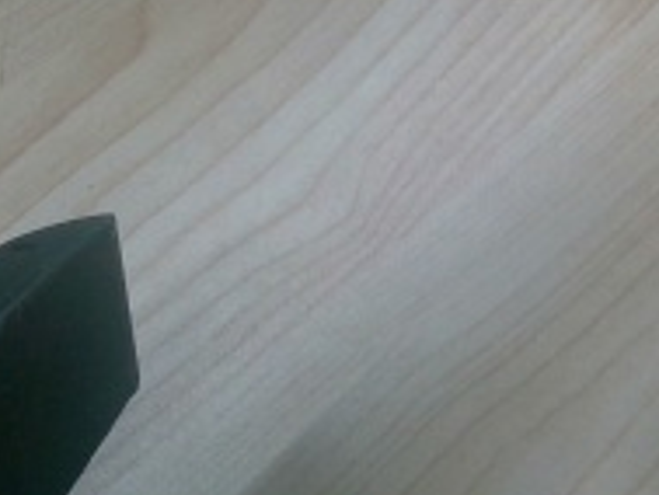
[request] Give the depth of the spot at [455, 43] relative to the camera. Round it.
[reply] 20 cm
[request] Estimate how far from the lens the spot at [179, 231] is. Round it.
[reply] 19 cm
[request] camera to the spot at [622, 127] distance pls
Round it.
[reply] 18 cm
[request] How far do you reckon the spot at [437, 242] is from the spot at [455, 43]? Round it.
[reply] 6 cm
[request] Along the viewing direction, how far away is the spot at [580, 325]? Round it.
[reply] 17 cm
[request] Using depth, how far is the spot at [176, 228] from the spot at [137, 106]? Round it.
[reply] 4 cm
[request] Quick one: depth of the spot at [176, 228]? Round it.
[reply] 19 cm
